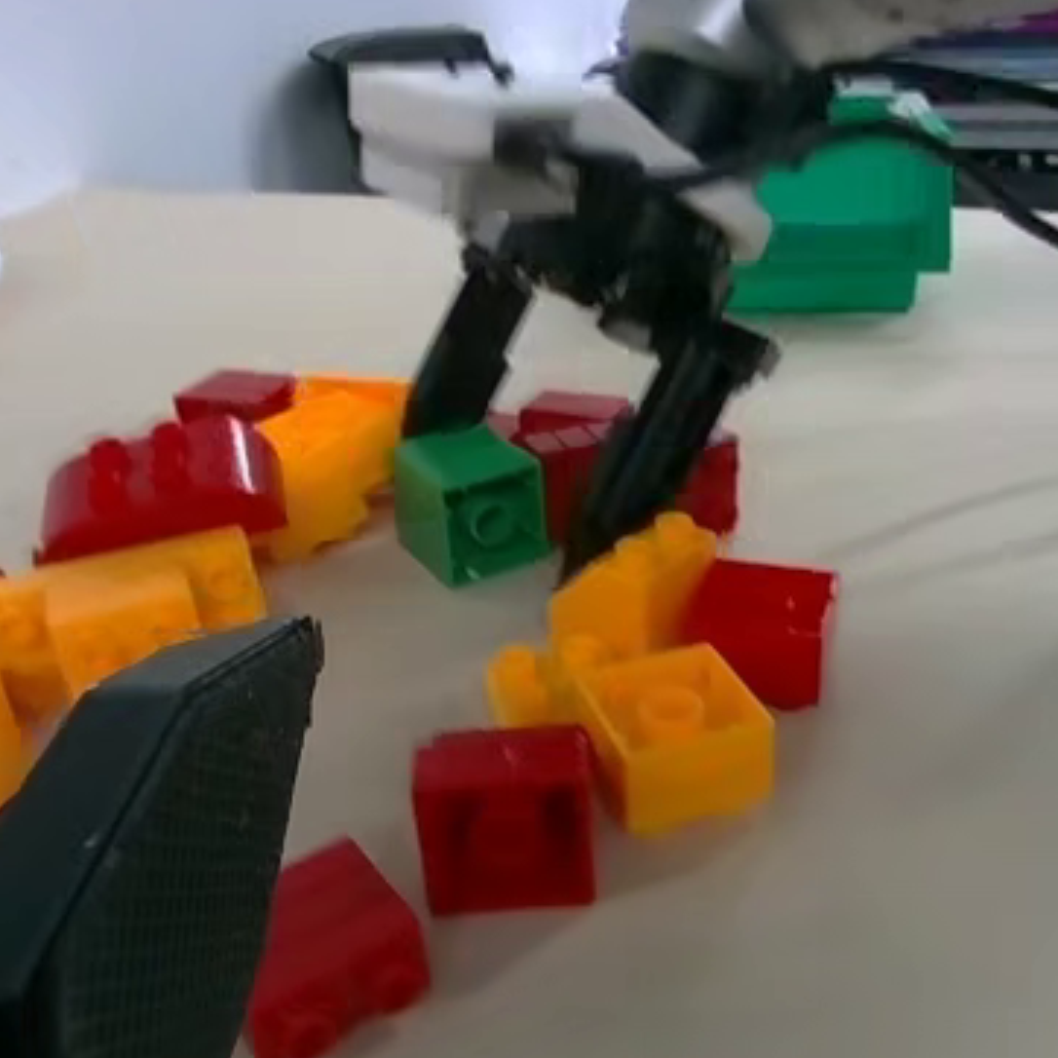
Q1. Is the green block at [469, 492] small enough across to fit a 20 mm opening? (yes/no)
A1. No.

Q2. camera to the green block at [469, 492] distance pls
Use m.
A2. About 0.31 m.

